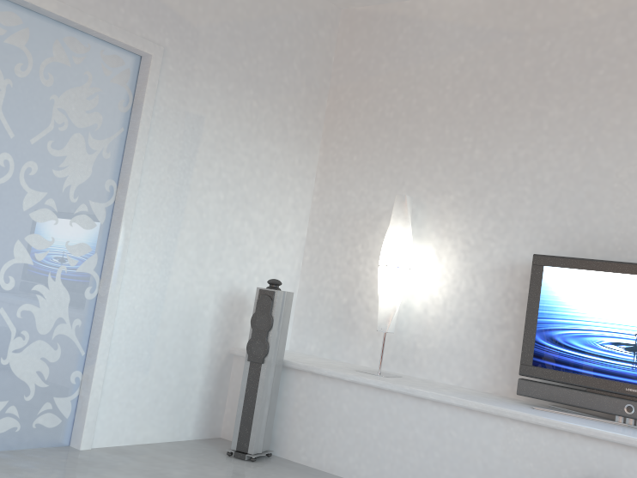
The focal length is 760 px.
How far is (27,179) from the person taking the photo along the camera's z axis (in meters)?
4.42

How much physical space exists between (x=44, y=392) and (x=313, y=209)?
98.3 inches

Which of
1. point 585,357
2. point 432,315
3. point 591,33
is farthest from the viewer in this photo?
point 432,315

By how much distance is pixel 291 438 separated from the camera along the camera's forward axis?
17.1 ft

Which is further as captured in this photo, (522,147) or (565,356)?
(522,147)

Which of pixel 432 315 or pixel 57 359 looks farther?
pixel 432 315

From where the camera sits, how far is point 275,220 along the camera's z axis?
5.89m

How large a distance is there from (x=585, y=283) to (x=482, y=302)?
2.72ft

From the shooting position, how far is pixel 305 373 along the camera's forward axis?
5.22 metres

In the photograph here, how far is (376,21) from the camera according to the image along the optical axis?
6.07 metres

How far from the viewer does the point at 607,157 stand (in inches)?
186

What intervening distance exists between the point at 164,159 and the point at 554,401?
113 inches

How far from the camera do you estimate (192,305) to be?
5322mm

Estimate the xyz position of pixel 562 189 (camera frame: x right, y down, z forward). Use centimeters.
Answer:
(159, -32, 488)

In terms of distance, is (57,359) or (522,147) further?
(522,147)

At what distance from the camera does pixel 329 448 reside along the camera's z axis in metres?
5.01

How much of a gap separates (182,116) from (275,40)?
1.09 meters

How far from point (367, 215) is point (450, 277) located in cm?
89

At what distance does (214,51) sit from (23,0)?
4.59ft

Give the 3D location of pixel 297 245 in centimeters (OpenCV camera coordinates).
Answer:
(-17, 5, 612)

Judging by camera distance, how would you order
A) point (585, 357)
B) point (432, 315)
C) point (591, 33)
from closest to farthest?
point (585, 357) → point (591, 33) → point (432, 315)

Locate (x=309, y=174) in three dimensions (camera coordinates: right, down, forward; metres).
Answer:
(-0.07, -0.52, 6.17)

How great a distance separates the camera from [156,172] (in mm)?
4998
